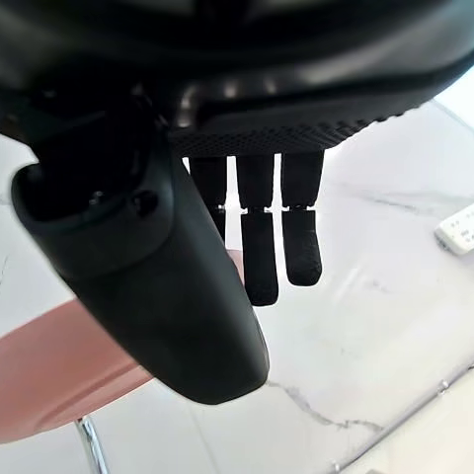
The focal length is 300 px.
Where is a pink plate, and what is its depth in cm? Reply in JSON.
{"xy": [35, 380], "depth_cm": 14.0}
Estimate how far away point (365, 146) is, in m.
0.79
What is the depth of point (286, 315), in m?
0.58
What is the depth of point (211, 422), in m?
0.49
